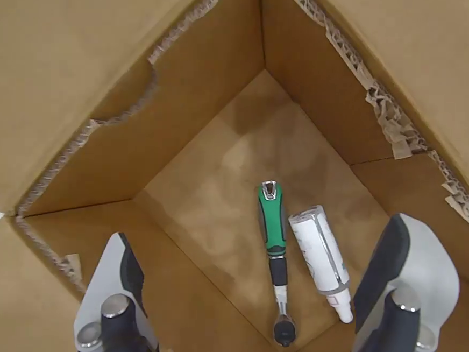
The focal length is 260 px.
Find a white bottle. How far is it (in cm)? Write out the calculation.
Location: (320, 257)
Endpoints: (310, 273), (343, 260)
Size in the image = √((343 - 310)² + (273 - 260)²) = 35 px
Physical size ≈ 3.7 cm
Depth = focal length × physical size / size in the image = 260 × 3.7 / 35 = 27.5 cm
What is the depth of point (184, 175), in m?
0.305
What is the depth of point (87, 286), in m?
0.176
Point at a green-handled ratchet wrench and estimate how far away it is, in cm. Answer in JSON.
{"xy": [274, 234], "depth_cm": 29.0}
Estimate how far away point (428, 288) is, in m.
0.078
